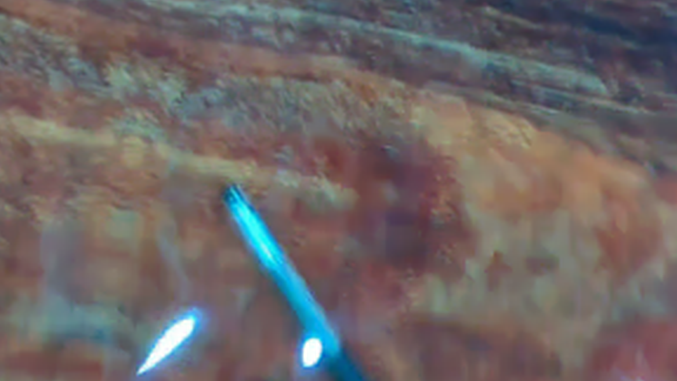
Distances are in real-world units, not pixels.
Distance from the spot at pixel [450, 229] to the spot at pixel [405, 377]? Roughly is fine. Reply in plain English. Somewhere around 70 mm.
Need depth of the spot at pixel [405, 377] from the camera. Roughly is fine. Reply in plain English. I'd say 474 mm.
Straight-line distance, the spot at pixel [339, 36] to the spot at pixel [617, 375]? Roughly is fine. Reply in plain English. My estimate is 198 mm.
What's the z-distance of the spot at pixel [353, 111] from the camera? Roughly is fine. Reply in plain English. It's 454 mm away.
